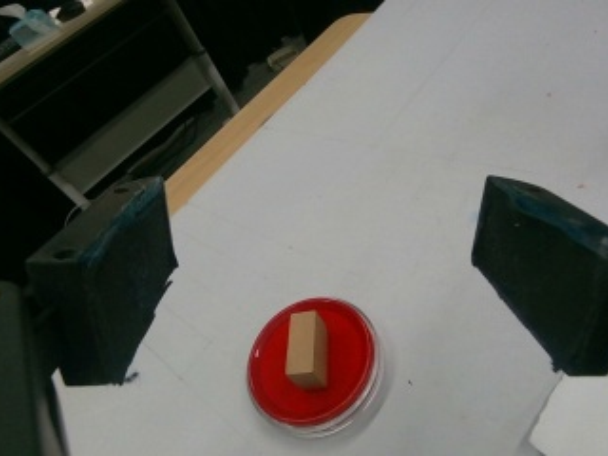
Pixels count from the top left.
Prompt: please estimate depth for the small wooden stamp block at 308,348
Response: Around 21.1 cm.

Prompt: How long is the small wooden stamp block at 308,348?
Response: 3.9 cm.

